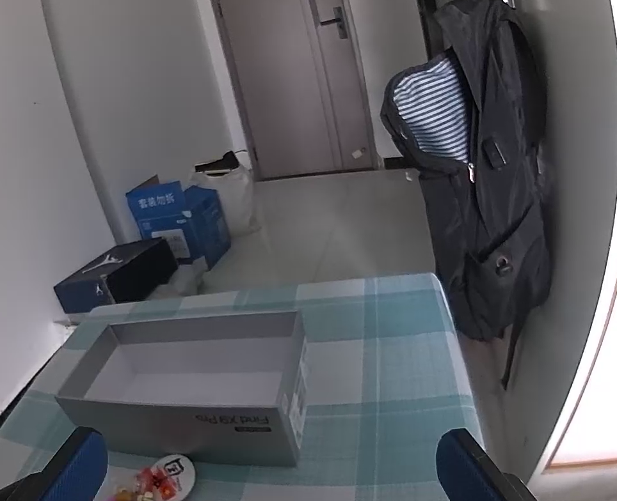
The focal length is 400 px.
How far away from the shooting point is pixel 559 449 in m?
0.428

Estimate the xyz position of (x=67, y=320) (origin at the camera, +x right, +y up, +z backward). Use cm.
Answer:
(-77.1, -20.1, -108.2)

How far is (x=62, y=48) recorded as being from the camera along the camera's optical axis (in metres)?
1.136

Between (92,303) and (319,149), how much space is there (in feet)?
6.162

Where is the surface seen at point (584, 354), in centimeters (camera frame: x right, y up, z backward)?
(31.3, -10.0, -35.4)

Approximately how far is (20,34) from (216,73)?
1.553 meters

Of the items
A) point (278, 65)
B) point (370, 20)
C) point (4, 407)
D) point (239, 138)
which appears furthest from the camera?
point (239, 138)

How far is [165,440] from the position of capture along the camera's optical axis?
0.239 meters

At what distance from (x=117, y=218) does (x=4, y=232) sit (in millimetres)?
554

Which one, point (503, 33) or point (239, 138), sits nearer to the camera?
point (503, 33)

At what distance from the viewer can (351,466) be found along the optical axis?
8.93 inches

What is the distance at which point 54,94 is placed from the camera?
1098mm

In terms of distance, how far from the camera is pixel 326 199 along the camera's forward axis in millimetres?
2126

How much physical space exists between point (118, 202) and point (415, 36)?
6.209 ft

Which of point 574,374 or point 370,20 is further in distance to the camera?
point 370,20

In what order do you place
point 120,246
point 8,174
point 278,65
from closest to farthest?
point 8,174
point 120,246
point 278,65

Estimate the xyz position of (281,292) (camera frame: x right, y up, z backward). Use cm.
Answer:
(-3.0, -4.7, -44.0)

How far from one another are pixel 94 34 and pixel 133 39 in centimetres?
27.7

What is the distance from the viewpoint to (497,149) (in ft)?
1.403

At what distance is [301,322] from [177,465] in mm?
138

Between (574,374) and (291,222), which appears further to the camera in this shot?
(291,222)

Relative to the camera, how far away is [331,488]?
0.214 m

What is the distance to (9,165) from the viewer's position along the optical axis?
0.939 m
